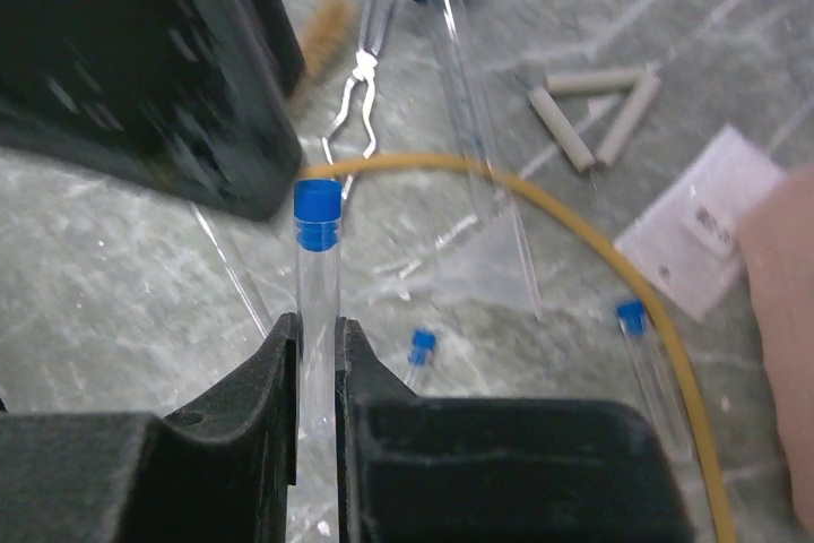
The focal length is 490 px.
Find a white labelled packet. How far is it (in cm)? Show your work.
Position in the image: (675, 243)
Endpoints: (653, 285), (771, 161)
Size in the image = sqrt((771 - 653)**2 + (285 - 161)**2) = 171 px
Real size ~ 9.4 cm
Distance = focal length * real size / size in the image = 490 * 9.4 / 171 = 26.9 cm
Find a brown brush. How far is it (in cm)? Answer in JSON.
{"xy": [322, 36], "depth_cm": 31.6}
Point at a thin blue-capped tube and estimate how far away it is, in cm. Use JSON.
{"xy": [315, 191], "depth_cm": 12.5}
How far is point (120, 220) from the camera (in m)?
0.336
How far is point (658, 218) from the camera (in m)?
0.272
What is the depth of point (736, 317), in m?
0.261
